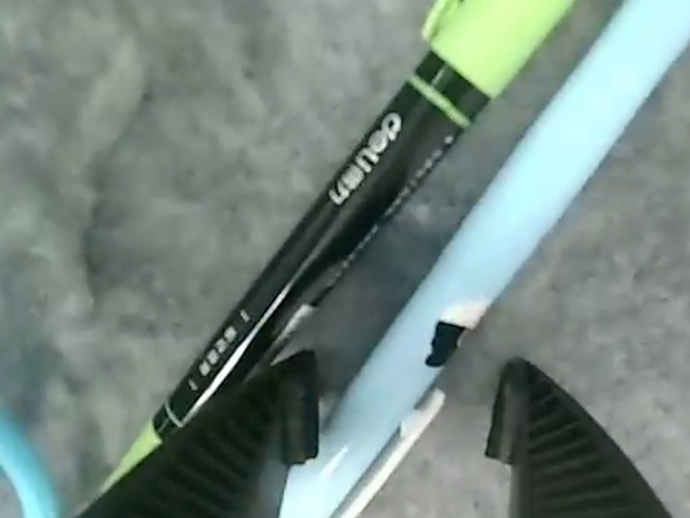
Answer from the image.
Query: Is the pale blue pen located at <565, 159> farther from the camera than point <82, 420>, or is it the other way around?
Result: Point <82, 420>.
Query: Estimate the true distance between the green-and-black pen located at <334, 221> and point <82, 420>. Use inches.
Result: 2.4 in.
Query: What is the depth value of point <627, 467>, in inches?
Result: 3.8 in.
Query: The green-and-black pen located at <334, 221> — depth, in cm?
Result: 10.8 cm.
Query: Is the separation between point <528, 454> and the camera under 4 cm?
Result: Nope.
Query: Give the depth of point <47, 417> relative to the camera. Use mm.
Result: 128 mm.
